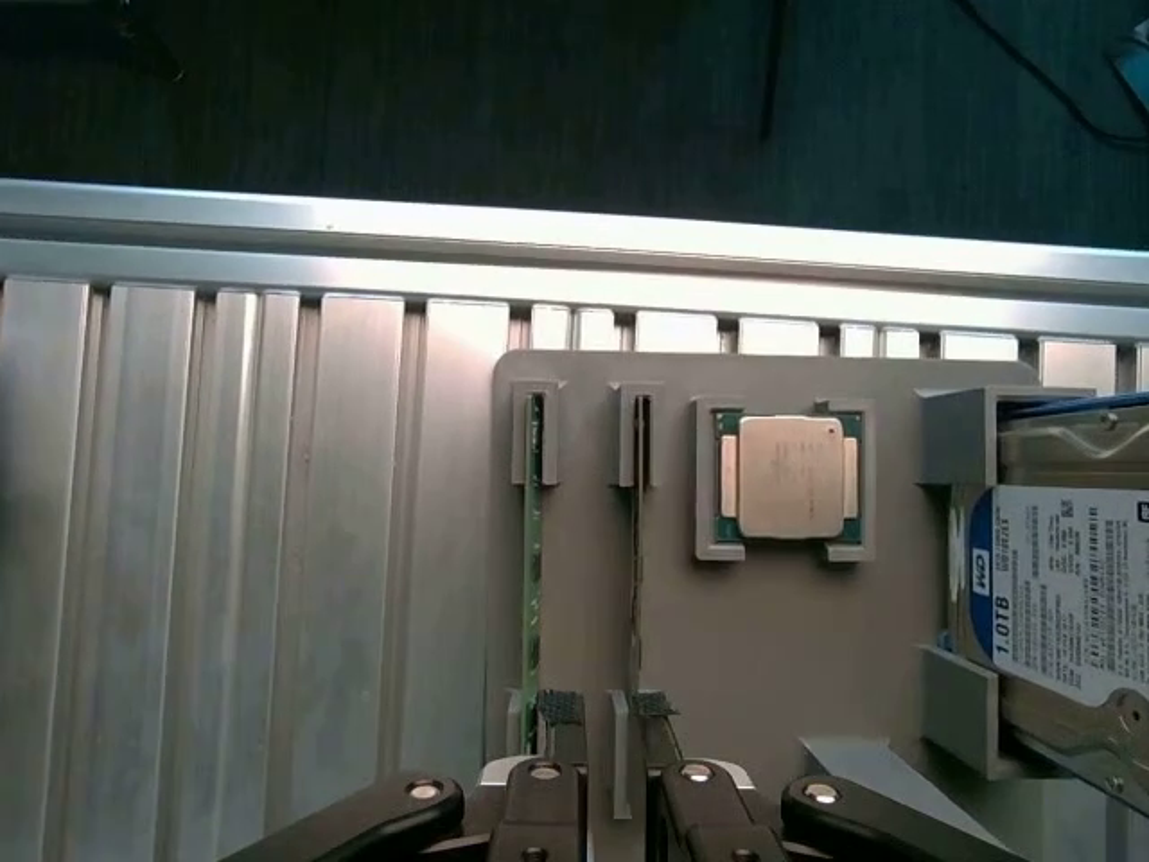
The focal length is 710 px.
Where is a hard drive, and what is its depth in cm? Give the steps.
Position in the image: (1051, 543)
Edge pixels: (1050, 404), (1050, 758)
Size in the image = 758 − 404 = 354 px
Actual size ≈ 10.4 cm
Distance = focal length × actual size ÷ size in the image = 710 × 10.4 ÷ 354 = 20.9 cm
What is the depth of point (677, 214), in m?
1.132
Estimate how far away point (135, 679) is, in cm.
25.9
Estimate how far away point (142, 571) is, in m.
0.261
